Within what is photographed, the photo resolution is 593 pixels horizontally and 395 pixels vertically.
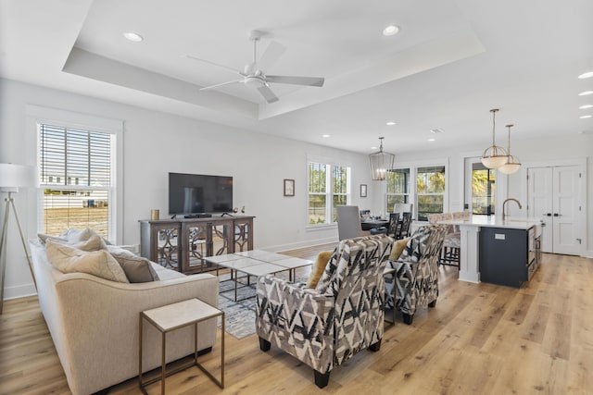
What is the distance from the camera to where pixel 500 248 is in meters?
4.26

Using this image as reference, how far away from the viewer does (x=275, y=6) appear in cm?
254

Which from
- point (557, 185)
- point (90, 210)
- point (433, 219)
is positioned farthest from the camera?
point (557, 185)

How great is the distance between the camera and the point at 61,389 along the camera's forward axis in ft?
6.24

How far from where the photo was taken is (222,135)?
5.62 meters

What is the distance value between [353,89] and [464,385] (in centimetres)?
323

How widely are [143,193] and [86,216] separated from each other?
77 centimetres

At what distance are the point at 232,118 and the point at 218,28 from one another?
89.9 inches

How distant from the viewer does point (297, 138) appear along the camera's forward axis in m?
6.84

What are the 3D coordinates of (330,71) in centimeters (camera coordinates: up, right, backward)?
(159, 43, -383)

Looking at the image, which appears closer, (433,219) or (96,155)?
(96,155)

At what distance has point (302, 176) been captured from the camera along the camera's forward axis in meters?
7.25

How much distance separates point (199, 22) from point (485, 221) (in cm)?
488

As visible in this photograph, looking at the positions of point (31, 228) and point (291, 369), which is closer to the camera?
point (291, 369)

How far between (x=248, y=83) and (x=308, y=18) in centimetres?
78

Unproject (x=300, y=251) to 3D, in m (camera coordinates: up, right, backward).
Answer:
(-1.20, 0.09, -6.75)

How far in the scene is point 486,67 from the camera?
316cm

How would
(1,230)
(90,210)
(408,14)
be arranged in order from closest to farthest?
(408,14) < (1,230) < (90,210)

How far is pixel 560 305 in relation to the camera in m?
3.43

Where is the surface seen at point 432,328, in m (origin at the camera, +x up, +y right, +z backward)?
(-1.23, 1.27, -2.84)

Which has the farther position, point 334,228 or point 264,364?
point 334,228

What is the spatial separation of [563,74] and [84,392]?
16.8 feet

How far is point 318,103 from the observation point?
4.29 m
